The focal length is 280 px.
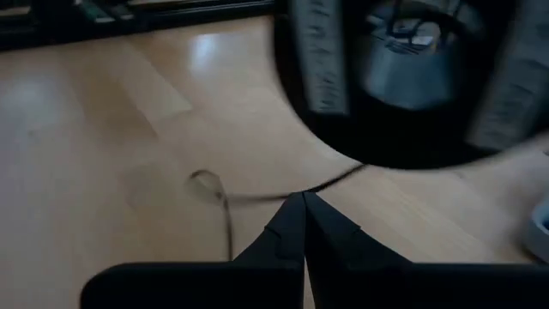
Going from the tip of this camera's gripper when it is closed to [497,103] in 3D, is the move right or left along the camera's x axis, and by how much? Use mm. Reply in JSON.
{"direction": "right", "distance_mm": 35}

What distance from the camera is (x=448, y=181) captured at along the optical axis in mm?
222

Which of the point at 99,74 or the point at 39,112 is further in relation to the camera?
the point at 99,74

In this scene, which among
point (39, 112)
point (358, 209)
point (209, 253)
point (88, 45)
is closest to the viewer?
point (209, 253)

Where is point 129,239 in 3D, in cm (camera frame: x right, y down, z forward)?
(-8.7, 4.9, 16.5)

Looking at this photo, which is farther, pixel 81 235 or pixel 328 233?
pixel 81 235

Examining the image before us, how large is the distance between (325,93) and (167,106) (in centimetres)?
23.6

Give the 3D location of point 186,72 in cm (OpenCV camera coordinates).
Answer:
(-10.6, -9.8, 32.9)

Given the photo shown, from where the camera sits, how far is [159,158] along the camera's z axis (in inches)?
8.58

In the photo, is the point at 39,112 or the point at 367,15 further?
the point at 39,112

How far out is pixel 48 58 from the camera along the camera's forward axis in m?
0.328

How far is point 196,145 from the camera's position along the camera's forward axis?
233 millimetres

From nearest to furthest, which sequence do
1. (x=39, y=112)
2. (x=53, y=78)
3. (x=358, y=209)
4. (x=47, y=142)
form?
(x=358, y=209) → (x=47, y=142) → (x=39, y=112) → (x=53, y=78)

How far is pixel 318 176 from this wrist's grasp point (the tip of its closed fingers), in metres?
0.110

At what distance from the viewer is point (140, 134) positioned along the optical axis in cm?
23.8

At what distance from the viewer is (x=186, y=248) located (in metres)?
0.163

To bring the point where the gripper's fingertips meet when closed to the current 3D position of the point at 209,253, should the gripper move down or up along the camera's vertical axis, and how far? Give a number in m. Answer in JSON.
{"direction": "down", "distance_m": 0.038}

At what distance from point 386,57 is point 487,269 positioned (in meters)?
0.049

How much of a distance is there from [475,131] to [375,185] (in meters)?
0.156

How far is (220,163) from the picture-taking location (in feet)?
0.719

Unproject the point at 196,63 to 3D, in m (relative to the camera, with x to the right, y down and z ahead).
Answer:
(-0.100, -0.114, 0.348)

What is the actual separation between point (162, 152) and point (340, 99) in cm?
18.7

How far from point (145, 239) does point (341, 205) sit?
0.421 feet

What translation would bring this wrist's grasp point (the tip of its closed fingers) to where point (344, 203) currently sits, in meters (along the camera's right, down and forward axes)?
(0.038, 0.016, 0.089)

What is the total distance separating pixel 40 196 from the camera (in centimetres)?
18.2

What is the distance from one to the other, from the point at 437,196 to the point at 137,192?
0.714ft

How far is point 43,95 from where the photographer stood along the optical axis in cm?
27.0
